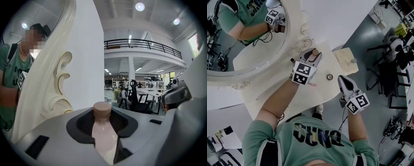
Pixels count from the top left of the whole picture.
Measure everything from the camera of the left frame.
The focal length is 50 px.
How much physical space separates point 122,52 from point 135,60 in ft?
4.371

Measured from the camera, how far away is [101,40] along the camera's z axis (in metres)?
0.520

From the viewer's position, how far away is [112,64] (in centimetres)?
338.7

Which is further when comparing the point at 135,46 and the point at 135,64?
the point at 135,64

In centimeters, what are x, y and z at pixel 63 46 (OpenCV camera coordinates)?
(-12.1, -11.1, 10.2)

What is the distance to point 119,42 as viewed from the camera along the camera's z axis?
226.0 centimetres

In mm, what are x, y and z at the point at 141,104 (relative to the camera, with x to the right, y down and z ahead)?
(1026, 574, 1039)

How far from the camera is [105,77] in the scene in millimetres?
5122

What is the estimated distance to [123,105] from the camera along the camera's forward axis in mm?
1304

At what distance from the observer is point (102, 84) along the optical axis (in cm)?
57.8

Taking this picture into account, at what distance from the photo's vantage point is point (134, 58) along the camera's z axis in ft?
6.932

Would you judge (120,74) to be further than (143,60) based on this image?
Yes

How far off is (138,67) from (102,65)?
169.87 inches

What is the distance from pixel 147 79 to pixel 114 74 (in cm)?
314.6

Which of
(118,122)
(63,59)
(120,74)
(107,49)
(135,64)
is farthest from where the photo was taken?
(120,74)

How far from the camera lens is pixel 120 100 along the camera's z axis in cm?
130.8

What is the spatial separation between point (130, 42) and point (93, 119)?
139.51 inches
